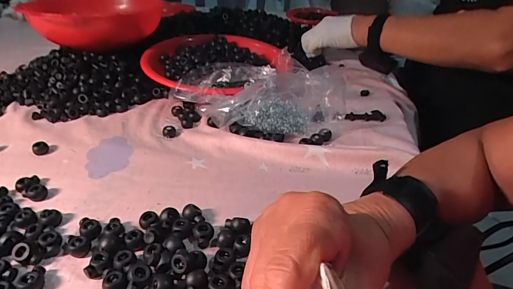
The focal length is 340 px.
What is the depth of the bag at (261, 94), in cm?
49.3
